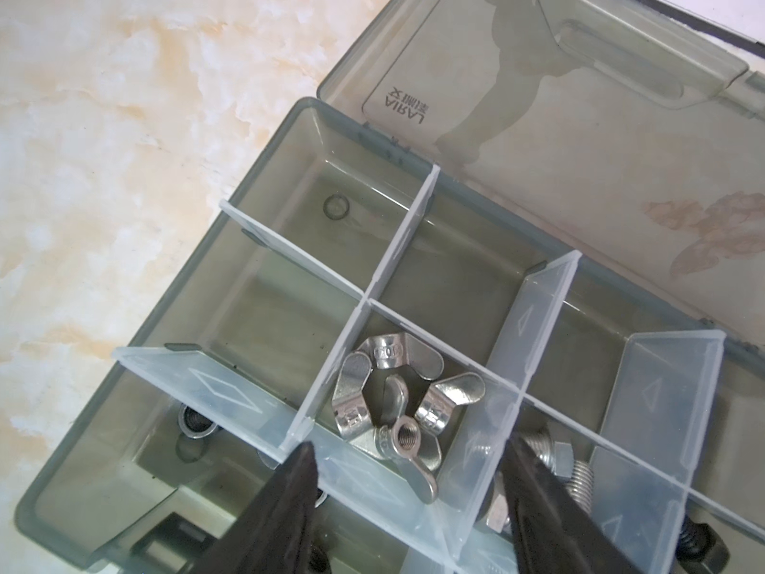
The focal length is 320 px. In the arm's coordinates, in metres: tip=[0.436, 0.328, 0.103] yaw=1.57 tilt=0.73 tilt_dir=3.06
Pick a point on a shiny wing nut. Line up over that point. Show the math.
Shiny wing nut: at (395, 349)
Where the gripper would land: (405, 426)
Gap right in the picture ≈ -0.006 m
Gap up in the picture ≈ 0.035 m
Picture right, in the arm's axes = (cos(yaw), sin(yaw)) = (cos(1.57), sin(1.57)) = (0.001, 1.000)
Picture up, in the arm's axes = (-sin(yaw), cos(yaw)) = (-1.000, 0.001)
Move = gap right × picture right + gap up × picture up = -0.006 × (0.001, 1.000) + 0.035 × (-1.000, 0.001) = (-0.035, -0.006) m
New position = tip + move = (0.436, 0.328) + (-0.035, -0.006) = (0.401, 0.322) m
Distance to move = √((-0.035)² + (-0.006)²) = 0.036 m
Lined up already (within 0.02 m)? 0.036 ≥ 0.02, so no
